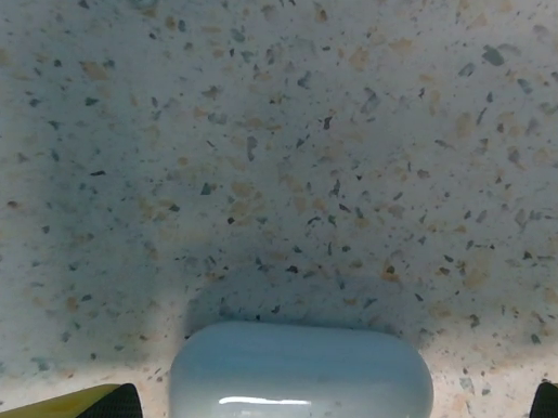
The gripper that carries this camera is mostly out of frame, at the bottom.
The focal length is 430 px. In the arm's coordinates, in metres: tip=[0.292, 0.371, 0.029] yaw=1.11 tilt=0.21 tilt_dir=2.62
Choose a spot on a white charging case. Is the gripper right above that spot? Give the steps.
White charging case: at (300, 410)
Going straight down, the gripper lands at: (335, 406)
Gap right in the picture ≈ -0.007 m
Gap up in the picture ≈ 0.000 m
Picture right, in the arm's axes = (cos(yaw), sin(yaw)) = (cos(1.11), sin(1.11)) = (0.445, 0.896)
Picture up, in the arm's axes = (-sin(yaw), cos(yaw)) = (-0.896, 0.445)
Move = gap right * picture right + gap up * picture up = -0.007 * (0.445, 0.896) + 0.000 * (-0.896, 0.445) = (-0.003, -0.006) m
Target = tip + move = (0.292, 0.371) + (-0.003, -0.006) = (0.289, 0.365) m
Distance to move = sqrt((-0.003)^2 + (-0.006)^2) = 0.007 m
Lined up (within 0.02 m)? 0.007 < 0.02, so yes
